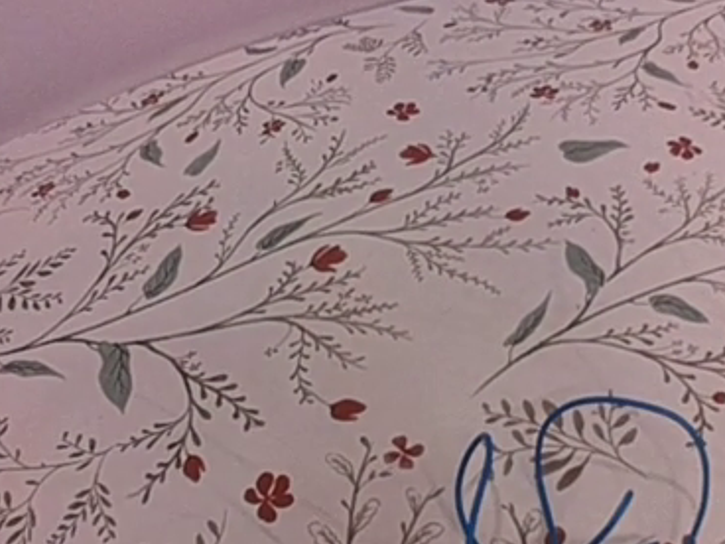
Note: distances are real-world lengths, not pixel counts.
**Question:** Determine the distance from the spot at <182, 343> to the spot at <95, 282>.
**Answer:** Close to 69 millimetres.

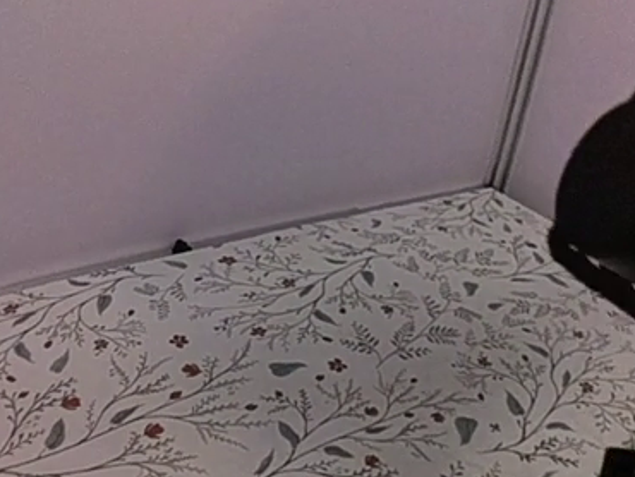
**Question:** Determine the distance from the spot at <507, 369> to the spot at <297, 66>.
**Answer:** Close to 404 millimetres.

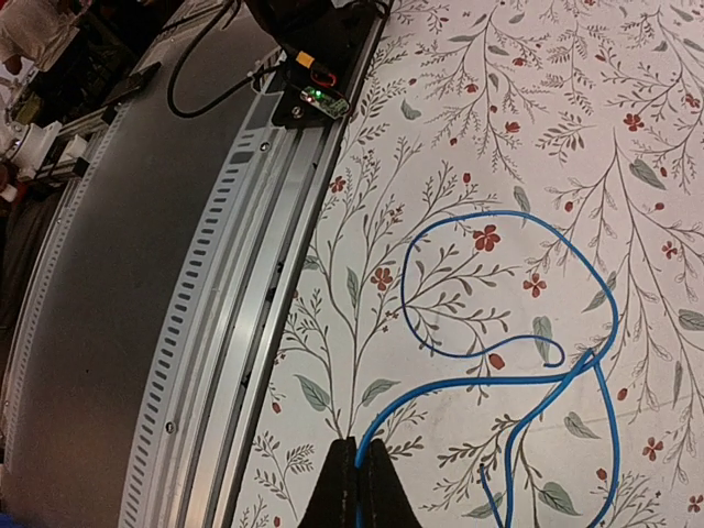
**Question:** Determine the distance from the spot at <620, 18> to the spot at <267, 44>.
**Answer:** Close to 429 millimetres.

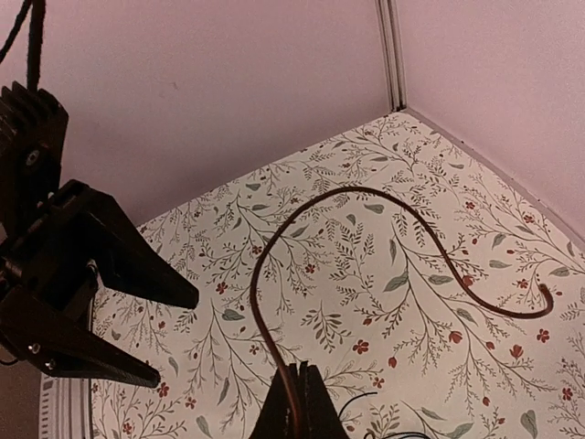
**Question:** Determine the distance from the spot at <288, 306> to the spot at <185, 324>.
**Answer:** Close to 147 millimetres.

